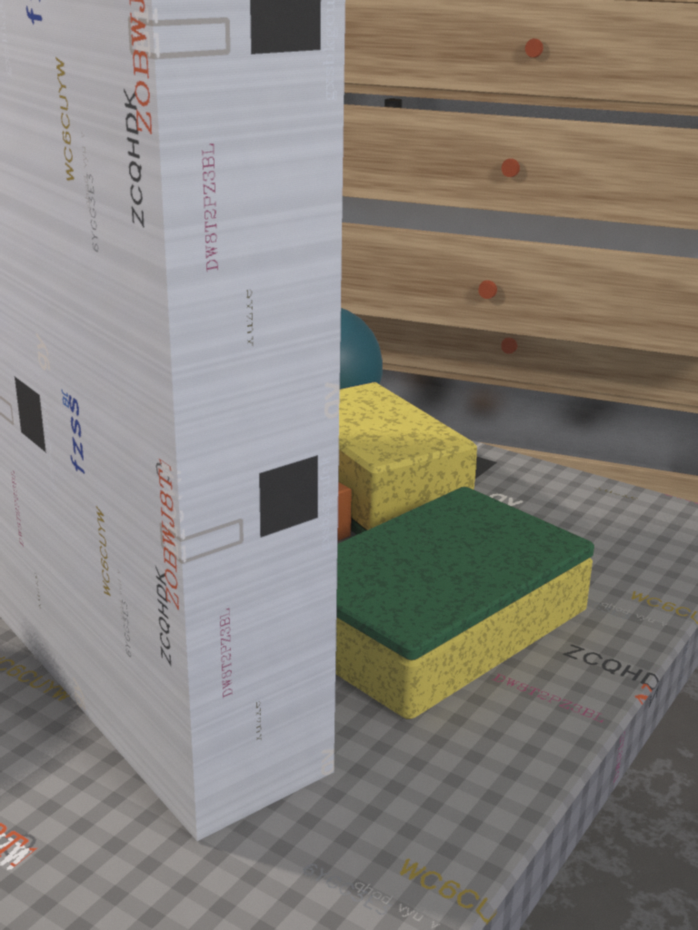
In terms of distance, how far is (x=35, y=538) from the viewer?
39.3cm

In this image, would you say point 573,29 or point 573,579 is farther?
point 573,29

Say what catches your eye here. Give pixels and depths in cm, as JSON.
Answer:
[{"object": "sponge", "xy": [451, 596], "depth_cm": 41.5}]

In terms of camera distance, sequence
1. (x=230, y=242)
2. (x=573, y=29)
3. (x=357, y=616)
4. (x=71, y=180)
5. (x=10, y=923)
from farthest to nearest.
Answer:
(x=573, y=29)
(x=357, y=616)
(x=10, y=923)
(x=71, y=180)
(x=230, y=242)

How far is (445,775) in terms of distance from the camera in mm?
375

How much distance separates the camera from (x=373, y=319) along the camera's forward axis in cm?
199.9

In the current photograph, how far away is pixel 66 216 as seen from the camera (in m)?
0.305

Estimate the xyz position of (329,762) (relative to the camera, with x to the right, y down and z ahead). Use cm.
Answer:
(-0.6, 9.7, 37.1)

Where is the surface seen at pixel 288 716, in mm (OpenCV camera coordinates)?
(-19, 78, 351)

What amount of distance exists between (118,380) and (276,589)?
0.075 metres

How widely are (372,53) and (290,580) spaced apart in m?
1.635

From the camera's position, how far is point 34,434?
36.8 cm

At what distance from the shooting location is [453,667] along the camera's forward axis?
0.406 m

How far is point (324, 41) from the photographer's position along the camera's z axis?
0.892 ft

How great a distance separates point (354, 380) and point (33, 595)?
234mm

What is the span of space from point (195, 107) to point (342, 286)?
4.981 feet

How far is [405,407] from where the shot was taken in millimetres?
555

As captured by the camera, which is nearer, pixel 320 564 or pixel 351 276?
pixel 320 564
